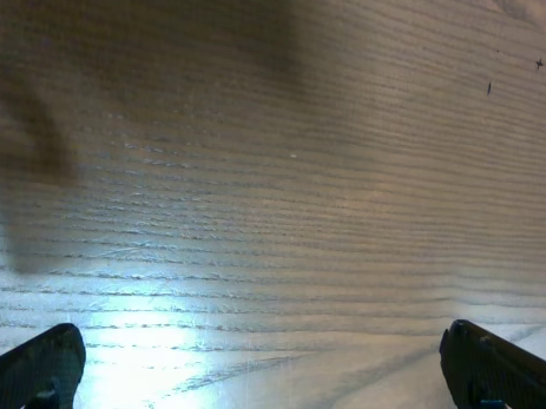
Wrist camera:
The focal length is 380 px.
Which of the two, the point at [168, 133] or the point at [341, 321], is further from the camera?

point at [341, 321]

Which of the two, the point at [107, 165] or the point at [360, 360], is further from the camera?

point at [360, 360]

Which of the two, the point at [18, 178] or the point at [475, 25], is further from the camera?

point at [475, 25]

Let me check the distance from the point at [341, 321] to the point at [107, 165]. (in millimeters) Just the number.

134

Depth of the point at [48, 47] from the viewer in millimeters? Just the number.

122

